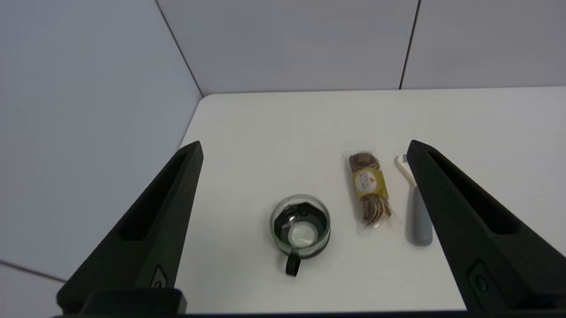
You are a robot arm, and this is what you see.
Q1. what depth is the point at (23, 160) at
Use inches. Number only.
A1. 10.7

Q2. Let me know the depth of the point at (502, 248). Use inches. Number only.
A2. 2.7

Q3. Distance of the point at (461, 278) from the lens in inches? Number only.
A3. 3.4

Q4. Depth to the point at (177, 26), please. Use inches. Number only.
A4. 19.2

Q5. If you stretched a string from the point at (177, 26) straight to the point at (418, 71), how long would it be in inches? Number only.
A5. 16.8

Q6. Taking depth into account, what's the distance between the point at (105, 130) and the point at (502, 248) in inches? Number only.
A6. 16.4

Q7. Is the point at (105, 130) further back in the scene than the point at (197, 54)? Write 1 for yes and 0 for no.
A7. 0

